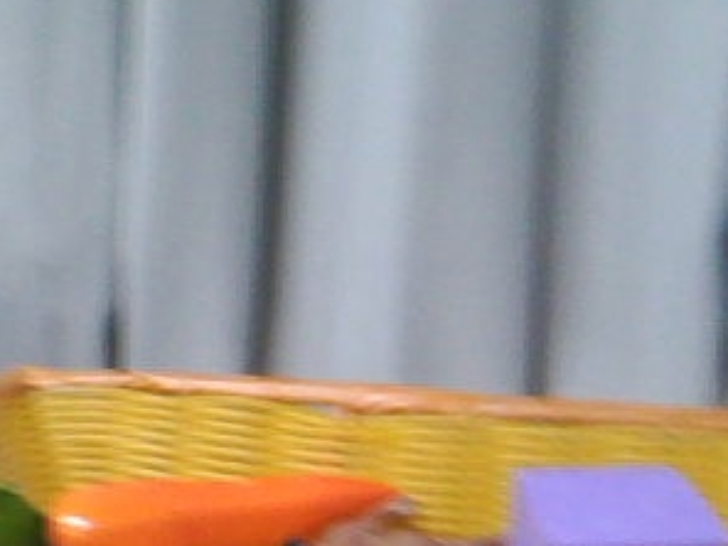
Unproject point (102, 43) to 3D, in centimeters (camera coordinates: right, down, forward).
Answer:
(-14.3, -12.6, 65.9)

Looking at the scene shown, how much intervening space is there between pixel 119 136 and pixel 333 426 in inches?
9.75

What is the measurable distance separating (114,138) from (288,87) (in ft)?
0.336

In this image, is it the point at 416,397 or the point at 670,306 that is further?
the point at 670,306

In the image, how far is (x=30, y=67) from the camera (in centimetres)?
65.6

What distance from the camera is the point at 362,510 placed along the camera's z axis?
1.556 feet

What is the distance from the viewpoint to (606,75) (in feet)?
2.111

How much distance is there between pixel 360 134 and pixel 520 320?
0.135m

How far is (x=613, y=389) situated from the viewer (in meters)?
0.675

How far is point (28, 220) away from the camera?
2.195 ft

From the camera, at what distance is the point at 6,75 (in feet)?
2.149

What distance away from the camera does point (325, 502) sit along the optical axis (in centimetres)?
46.7

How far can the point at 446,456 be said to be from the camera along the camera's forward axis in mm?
500

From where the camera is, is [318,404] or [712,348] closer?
[318,404]

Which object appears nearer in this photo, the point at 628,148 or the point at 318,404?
the point at 318,404

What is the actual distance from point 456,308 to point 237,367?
0.432ft

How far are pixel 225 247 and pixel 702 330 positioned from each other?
0.264 m

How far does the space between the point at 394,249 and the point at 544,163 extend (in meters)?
0.094

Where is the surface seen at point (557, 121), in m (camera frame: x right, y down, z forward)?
(0.104, -0.082, 0.659)

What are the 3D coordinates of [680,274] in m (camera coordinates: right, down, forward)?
(0.168, 0.001, 0.651)

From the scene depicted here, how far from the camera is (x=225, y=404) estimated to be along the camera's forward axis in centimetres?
51.7
